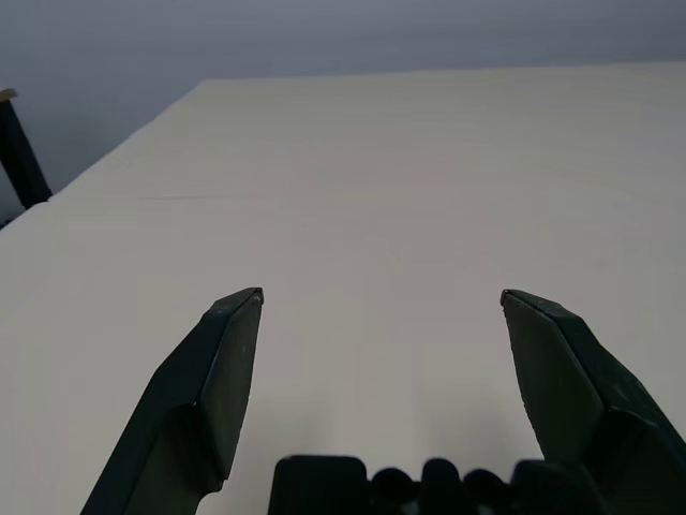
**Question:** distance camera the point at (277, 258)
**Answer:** About 30.4 cm

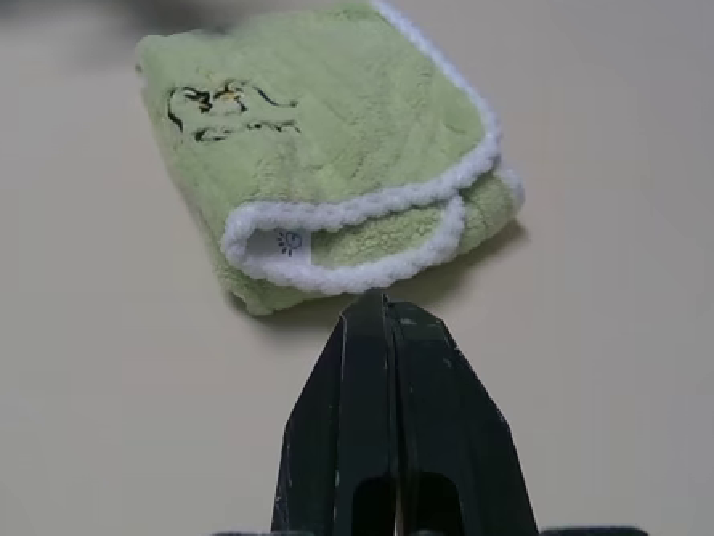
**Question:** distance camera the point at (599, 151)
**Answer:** About 32.7 cm

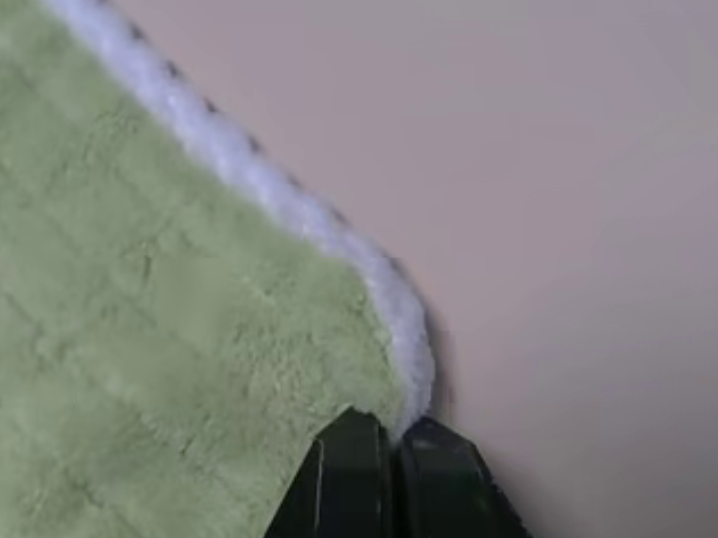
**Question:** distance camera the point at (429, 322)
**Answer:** About 14.2 cm

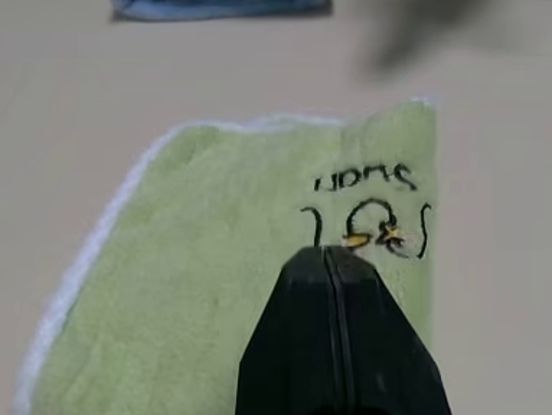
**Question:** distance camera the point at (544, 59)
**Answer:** About 35.6 cm

